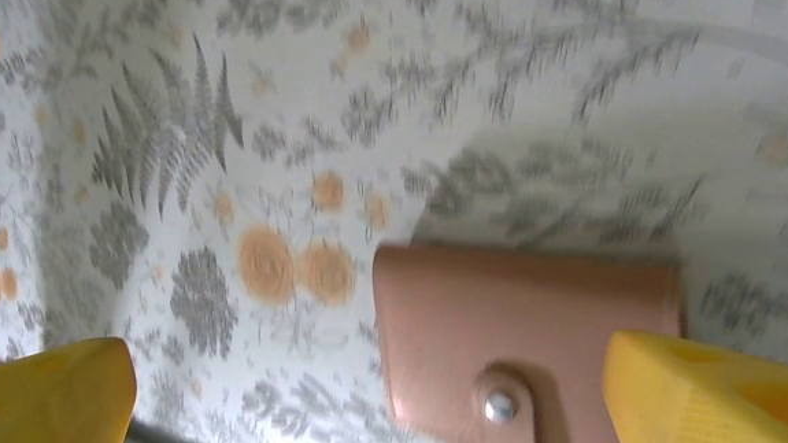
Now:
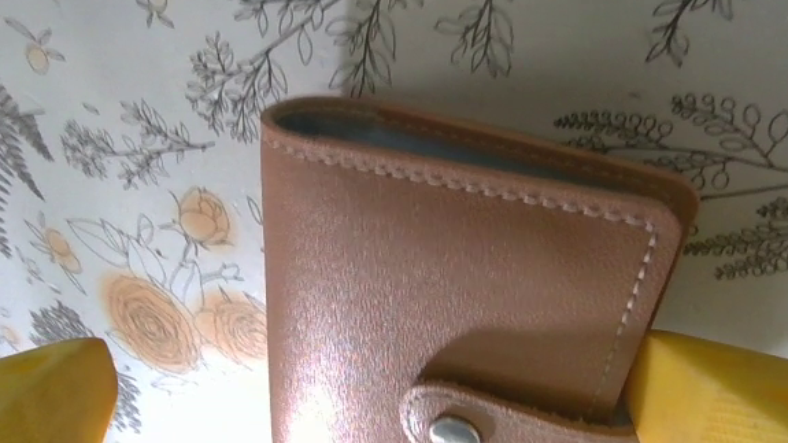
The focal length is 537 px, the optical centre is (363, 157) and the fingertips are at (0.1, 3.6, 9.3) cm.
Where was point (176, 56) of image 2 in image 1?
[341, 95]
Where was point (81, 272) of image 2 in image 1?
[232, 224]
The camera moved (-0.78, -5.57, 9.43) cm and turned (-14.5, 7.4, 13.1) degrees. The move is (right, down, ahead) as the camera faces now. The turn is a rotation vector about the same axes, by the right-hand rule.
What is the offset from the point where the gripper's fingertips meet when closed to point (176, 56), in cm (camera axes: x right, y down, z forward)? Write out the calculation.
Same point in image 1: (341, 95)
Lens distortion: small
With the camera's turn undone = (341, 95) rotated by (14.5, -7.4, -13.1) degrees = (236, -36)
Disparity in y = -36 − 56 = -92 px
Pixels from centre = -36 − 157 = -193 px
Depth = (focal length × move down − pixels from centre × move ahead) ÷ disparity = (537 × (-5.57) − (-193) × 9.43) ÷ (-92) = (-2991.09 − (-1819.99)) ÷ (-92) = -1171.1 ÷ (-92) = 12.7 cm
Right of the camera = (x − centre x) × depth ÷ focal length = (176 − 363) × 12.7 ÷ 537 = -4.4 cm
Down from the camera = (y − centre y) × depth ÷ focal length = (56 − 157) × 12.7 ÷ 537 = -2.4 cm
From the fingertips = (right, down, depth) − fingertips = (-4.4, -2.4, 12.7) − (0.1, 3.6, 9.3) = (-4.5, -6.0, 3.4) cm
Would closing now pinch that exact spot? no
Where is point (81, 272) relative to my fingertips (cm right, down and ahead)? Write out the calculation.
Same point in image 1: (232, 224)
Lens distortion: small
With the camera's turn undone = (232, 224) rotated by (14.5, -7.4, -13.1) degrees = (161, 126)
Disparity in y = 126 − 272 = -146 px
Pixels from centre = 126 − 157 = -31 px
Depth = (focal length × move down − pixels from centre × move ahead) ÷ disparity = (537 × (-5.57) − (-31) × 9.43) ÷ (-146) = (-2991.09 − (-292.33)) ÷ (-146) = -2698.76 ÷ (-146) = 18.5 cm
Right of the camera = (x − centre x) × depth ÷ focal length = (81 − 363) × 18.5 ÷ 537 = -9.7 cm
Down from the camera = (y − centre y) × depth ÷ focal length = (272 − 157) × 18.5 ÷ 537 = 4.0 cm
From the fingertips = (right, down, depth) − fingertips = (-9.7, 4.0, 18.5) − (0.1, 3.6, 9.3) = (-9.8, 0.4, 9.2) cm
Would closing now pinch that exact spot? no
